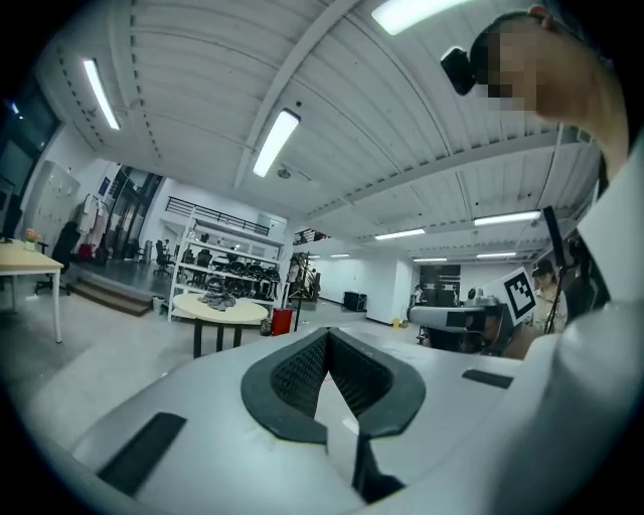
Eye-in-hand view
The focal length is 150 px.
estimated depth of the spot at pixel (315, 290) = 6.052 m.
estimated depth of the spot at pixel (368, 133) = 1.442 m.
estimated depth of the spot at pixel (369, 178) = 2.233 m.
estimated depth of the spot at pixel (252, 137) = 1.437 m.
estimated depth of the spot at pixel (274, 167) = 2.303 m.
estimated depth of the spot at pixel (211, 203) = 6.585 m.
